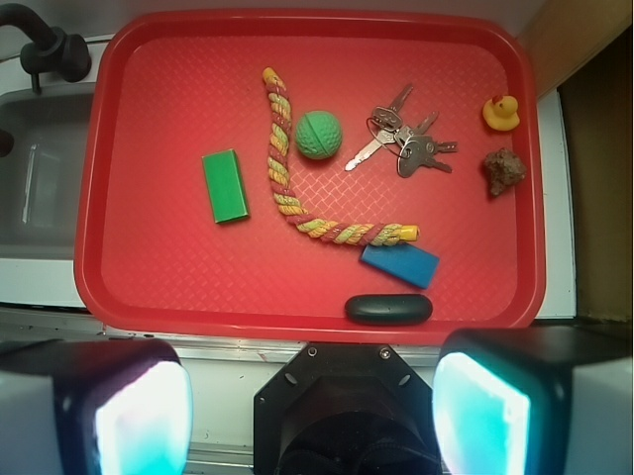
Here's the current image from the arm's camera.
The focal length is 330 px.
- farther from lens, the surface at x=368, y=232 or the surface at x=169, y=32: The surface at x=169, y=32
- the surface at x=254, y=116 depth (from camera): 30.6 centimetres
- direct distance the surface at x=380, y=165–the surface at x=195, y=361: 24.4 centimetres
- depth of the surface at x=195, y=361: 28.8 centimetres
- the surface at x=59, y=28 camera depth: 28.2 centimetres
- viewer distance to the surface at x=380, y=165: 29.9 centimetres
